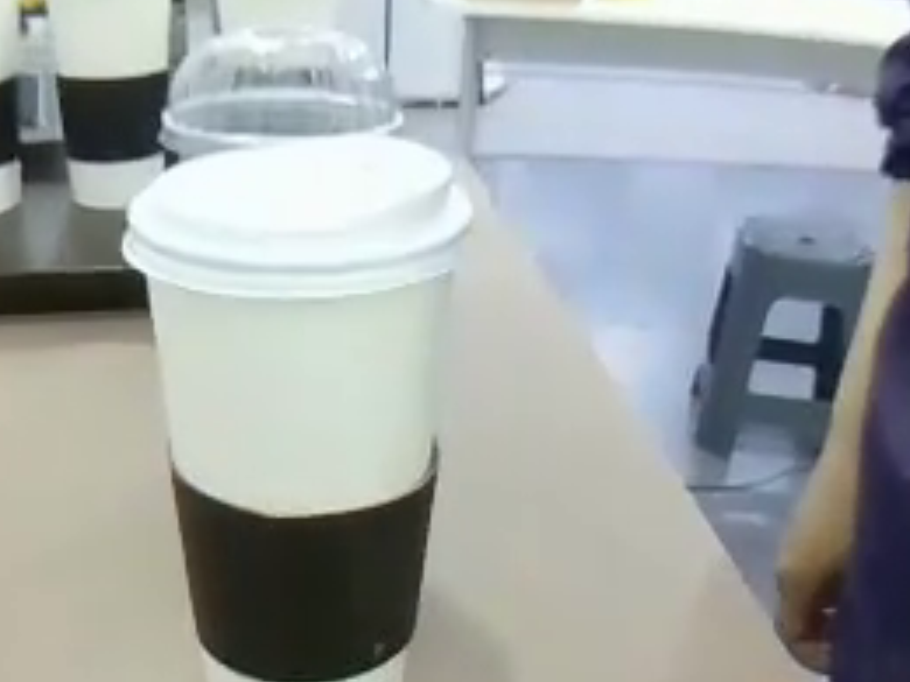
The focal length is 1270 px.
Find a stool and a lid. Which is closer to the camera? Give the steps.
Stool: at (817, 264), depth ≈ 222.2 cm
Lid: at (327, 215), depth ≈ 29.0 cm
Comparison: 29.0 < 222.2
Closer to the camera: lid
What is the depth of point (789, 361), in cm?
252.6
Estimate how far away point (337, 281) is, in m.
0.28
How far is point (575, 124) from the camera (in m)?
4.49
